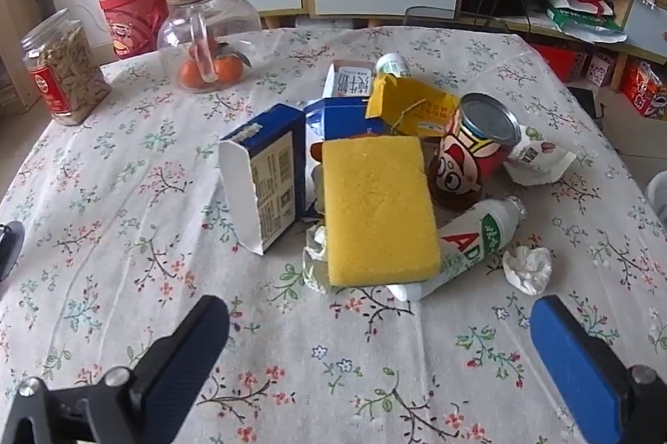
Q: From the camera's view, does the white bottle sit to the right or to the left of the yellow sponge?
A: Right.
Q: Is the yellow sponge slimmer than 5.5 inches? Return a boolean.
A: True
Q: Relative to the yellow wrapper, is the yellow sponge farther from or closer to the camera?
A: Closer.
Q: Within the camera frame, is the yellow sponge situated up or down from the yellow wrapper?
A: Down.
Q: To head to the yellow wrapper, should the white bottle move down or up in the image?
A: Up.
